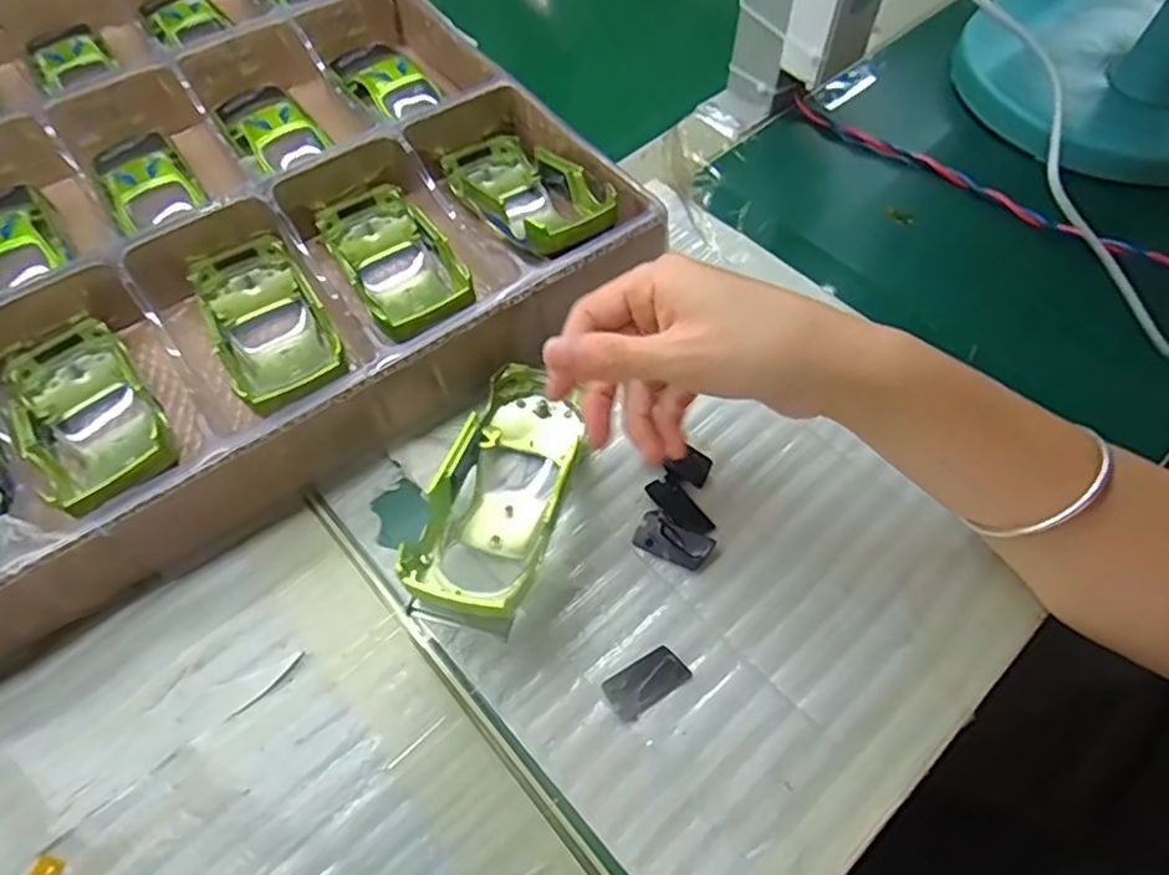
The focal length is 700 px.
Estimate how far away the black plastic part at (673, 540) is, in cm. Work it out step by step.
Opposite edges: (639, 524), (707, 559)
Real span ≈ 3.5 cm
Apparent span = √((707 - 639)² + (559 - 524)²) = 76 px
Depth = focal length · real span / apparent span = 700 · 3.5 / 76 = 32.2 cm
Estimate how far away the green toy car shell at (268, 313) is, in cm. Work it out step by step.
Opposite edges: (226, 250), (302, 395)
Real span ≈ 8.4 cm
Apparent span = √((302 - 226)² + (395 - 250)²) = 164 px
Depth = focal length · real span / apparent span = 700 · 8.4 / 164 = 35.9 cm
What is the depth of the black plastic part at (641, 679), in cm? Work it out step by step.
Opposite edges: (611, 707), (678, 656)
Real span ≈ 3.4 cm
Apparent span = √((678 - 611)² + (707 - 656)²) = 84 px
Depth = focal length · real span / apparent span = 700 · 3.4 / 84 = 28.3 cm
